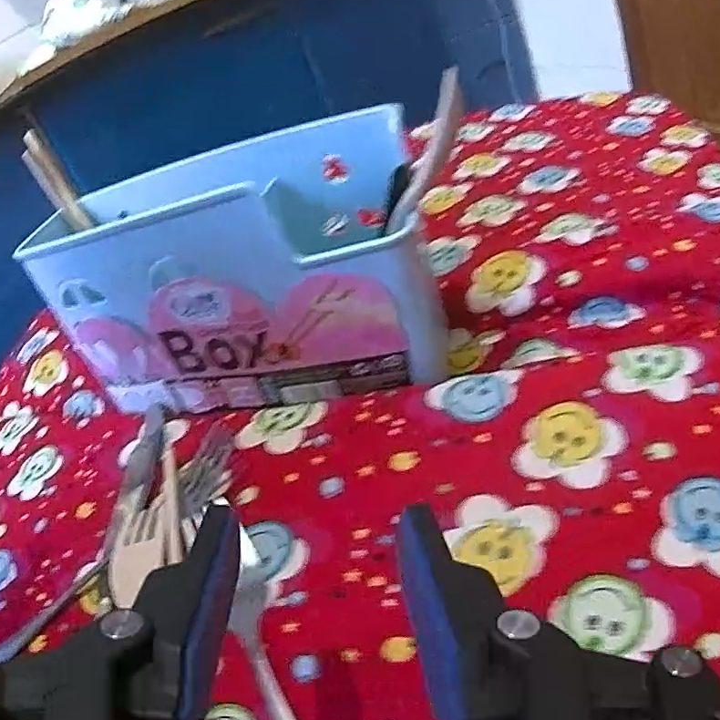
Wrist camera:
<question>If the camera pans left, does the red smiley cloth seen at (670, 447) leave the frame earlier or later than whatever is at the centre right now?
(A) earlier (B) later</question>
<answer>A</answer>
<question>Is the left half of the image free of the part of the red smiley cloth seen at (670, 447)?
(A) yes (B) no</question>
<answer>A</answer>
